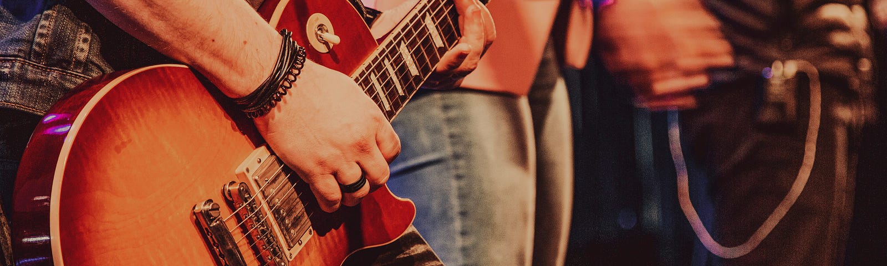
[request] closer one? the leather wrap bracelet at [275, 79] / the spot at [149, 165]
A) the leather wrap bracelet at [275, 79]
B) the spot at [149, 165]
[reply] B)
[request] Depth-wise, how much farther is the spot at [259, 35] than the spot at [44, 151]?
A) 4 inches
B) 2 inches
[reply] A)
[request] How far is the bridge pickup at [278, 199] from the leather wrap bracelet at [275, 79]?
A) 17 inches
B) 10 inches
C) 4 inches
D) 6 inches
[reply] C)
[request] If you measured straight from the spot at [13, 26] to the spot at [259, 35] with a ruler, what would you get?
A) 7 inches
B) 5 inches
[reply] A)
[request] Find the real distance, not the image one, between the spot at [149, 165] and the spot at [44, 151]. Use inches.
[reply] 2 inches
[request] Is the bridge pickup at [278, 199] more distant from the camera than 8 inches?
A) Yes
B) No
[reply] A)
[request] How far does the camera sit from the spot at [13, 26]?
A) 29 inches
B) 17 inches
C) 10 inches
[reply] B)
